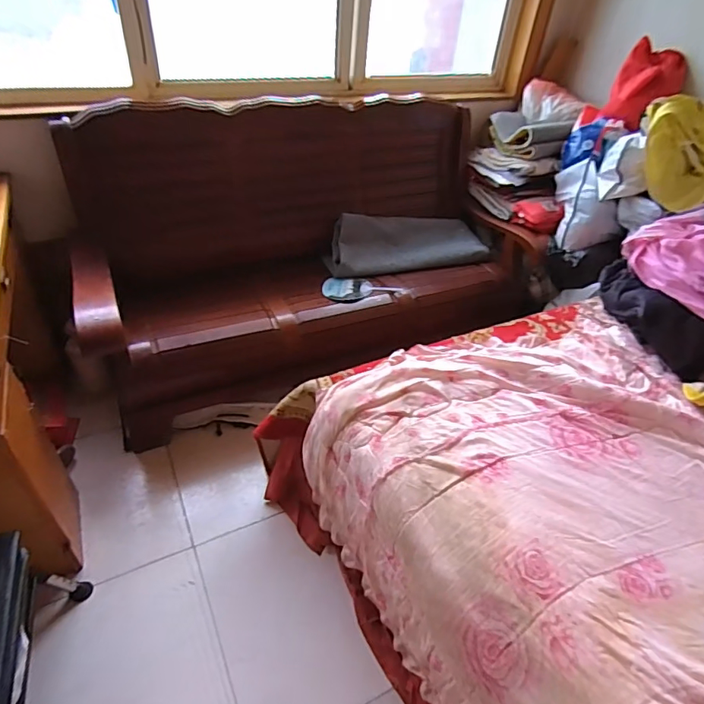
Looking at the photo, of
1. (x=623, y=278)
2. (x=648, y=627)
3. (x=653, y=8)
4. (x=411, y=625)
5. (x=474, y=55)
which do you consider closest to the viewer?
(x=648, y=627)

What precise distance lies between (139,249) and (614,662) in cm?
155.6

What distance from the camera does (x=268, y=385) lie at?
1.625m

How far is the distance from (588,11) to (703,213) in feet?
3.257

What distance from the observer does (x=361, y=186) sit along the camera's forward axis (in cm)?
189.2

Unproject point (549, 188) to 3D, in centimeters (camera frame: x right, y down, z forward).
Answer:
(78.9, -65.2, 190.1)

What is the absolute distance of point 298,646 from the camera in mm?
1201

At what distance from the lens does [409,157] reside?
196.4cm

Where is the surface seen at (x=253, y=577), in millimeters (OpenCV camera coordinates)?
(-274, 627, 1311)

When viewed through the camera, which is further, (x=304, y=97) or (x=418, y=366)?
(x=304, y=97)

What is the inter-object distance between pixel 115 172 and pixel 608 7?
188.4cm

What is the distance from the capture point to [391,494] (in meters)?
1.045

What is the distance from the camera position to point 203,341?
152.3 centimetres

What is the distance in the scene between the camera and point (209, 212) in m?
1.588

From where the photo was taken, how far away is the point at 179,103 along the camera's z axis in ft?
5.261

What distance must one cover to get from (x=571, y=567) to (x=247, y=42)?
6.106 ft

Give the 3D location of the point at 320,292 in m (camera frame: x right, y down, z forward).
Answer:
(-0.117, -0.217, 1.749)

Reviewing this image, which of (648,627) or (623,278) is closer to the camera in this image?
(648,627)

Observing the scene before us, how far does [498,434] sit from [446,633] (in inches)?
18.14

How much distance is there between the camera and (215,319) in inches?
61.60

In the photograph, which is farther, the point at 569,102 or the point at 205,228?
the point at 569,102

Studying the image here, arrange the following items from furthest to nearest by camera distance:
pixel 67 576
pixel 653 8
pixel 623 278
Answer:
1. pixel 653 8
2. pixel 623 278
3. pixel 67 576

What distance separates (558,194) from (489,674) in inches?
65.29
